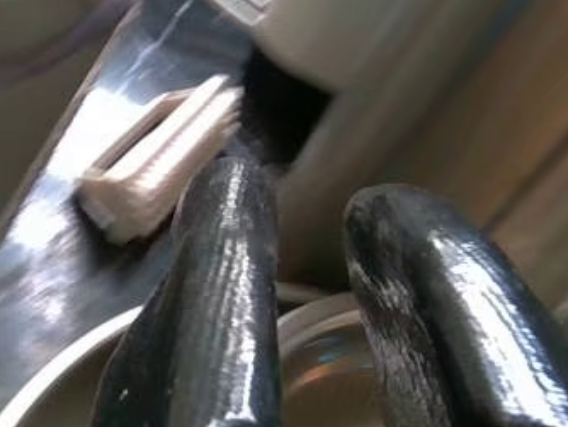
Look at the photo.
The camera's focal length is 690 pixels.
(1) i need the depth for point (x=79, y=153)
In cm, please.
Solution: 25.0 centimeters
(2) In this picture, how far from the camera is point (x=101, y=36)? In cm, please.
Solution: 36.1 centimeters
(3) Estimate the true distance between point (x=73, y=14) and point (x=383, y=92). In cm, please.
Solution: 22.8 centimeters
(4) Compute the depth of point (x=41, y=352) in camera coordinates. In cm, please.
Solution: 19.0 centimeters
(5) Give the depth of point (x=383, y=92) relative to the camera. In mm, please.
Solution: 193 millimeters
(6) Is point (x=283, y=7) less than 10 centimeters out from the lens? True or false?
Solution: False
